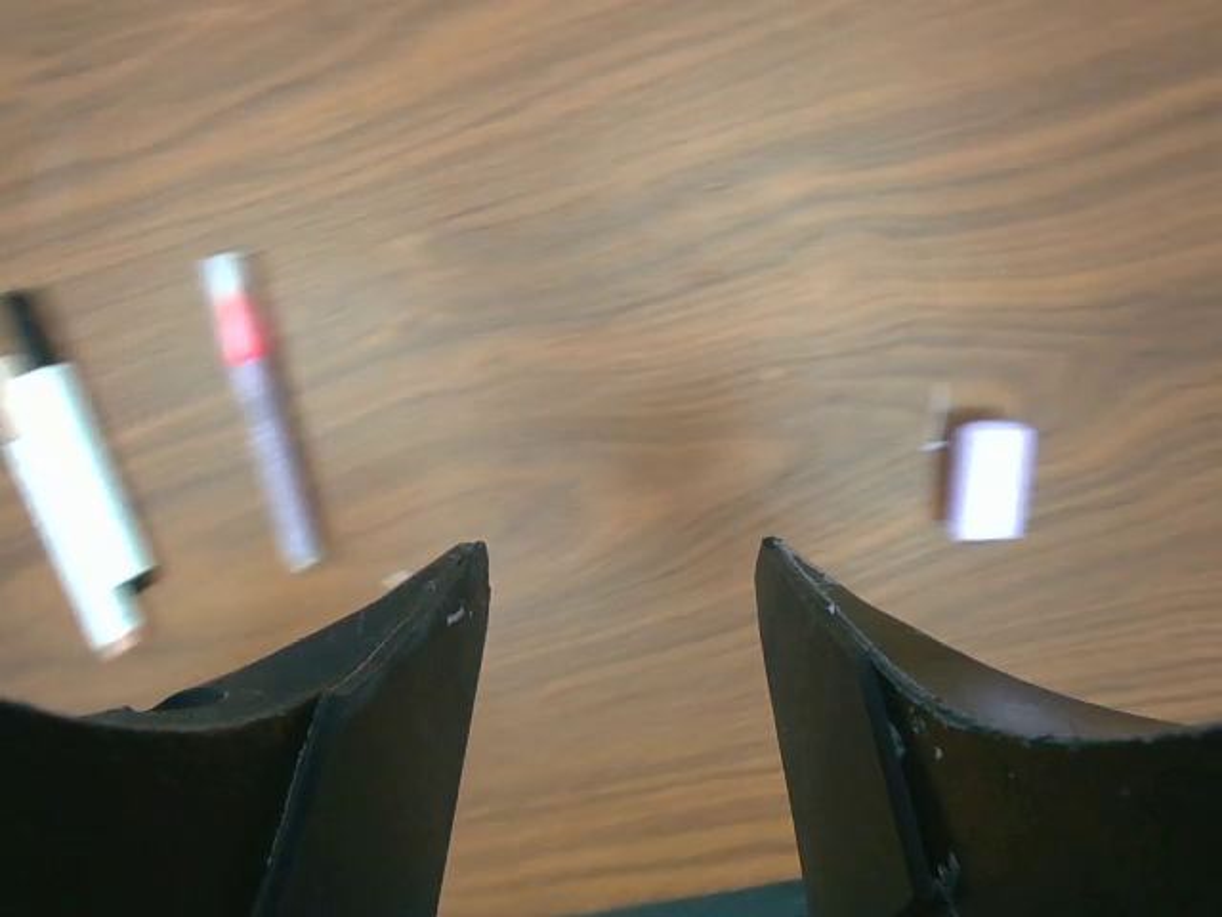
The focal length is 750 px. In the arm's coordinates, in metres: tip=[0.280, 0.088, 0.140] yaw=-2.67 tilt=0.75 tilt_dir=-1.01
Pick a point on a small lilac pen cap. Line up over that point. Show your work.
Small lilac pen cap: pixel (990, 449)
Where the gripper would land: (654, 473)
Gap right in the image ≈ 0.114 m
Gap up in the image ≈ 0.010 m
Image right, in the arm's axes = (cos(yaw), sin(yaw)) = (cos(-2.67), sin(-2.67)) = (-0.891, -0.454)
Image up, in the arm's axes = (-sin(yaw), cos(yaw)) = (0.454, -0.891)
Move = gap right × image right + gap up × image up = 0.114 × (-0.891, -0.454) + 0.010 × (0.454, -0.891) = (-0.097, -0.061) m
Goal = tip + move = (0.280, 0.088) + (-0.097, -0.061) = (0.183, 0.027) m
Length of the move = √((-0.097)² + (-0.061)²) = 0.115 m
Already lined up (within 0.02 m)? 0.115 ≥ 0.02, so no
